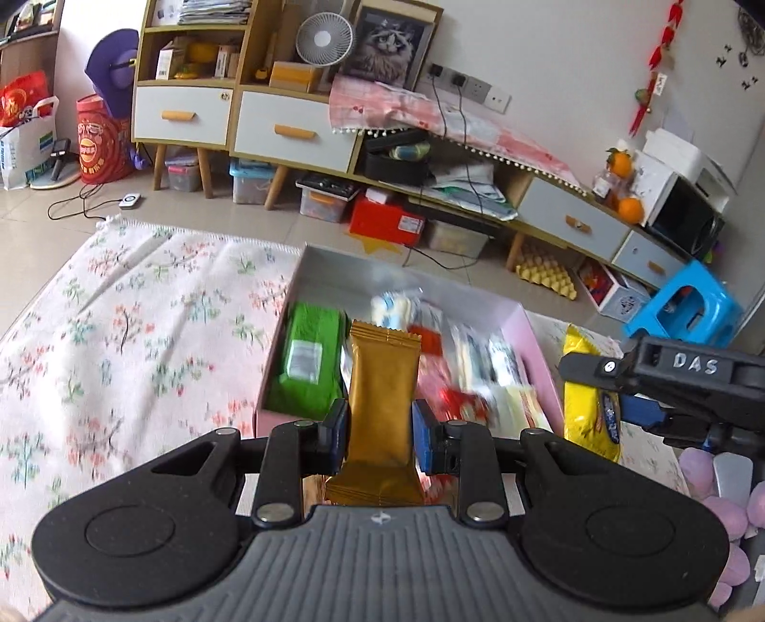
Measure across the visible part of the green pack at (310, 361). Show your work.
Actual size: about 4.0 cm
Opposite edges: (281, 355), (339, 368)
Apparent size = sqrt((339 - 281)^2 + (368 - 355)^2) = 59 px
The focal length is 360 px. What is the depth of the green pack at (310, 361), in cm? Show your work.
Distance from the camera = focal length * actual size / apparent size = 360 * 4.0 / 59 = 24.4 cm
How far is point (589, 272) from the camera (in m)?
1.33
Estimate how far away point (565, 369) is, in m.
0.17
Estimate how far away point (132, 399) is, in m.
0.21
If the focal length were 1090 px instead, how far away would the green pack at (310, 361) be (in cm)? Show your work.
Distance from the camera = focal length * actual size / apparent size = 1090 * 4.0 / 59 = 73.9 cm
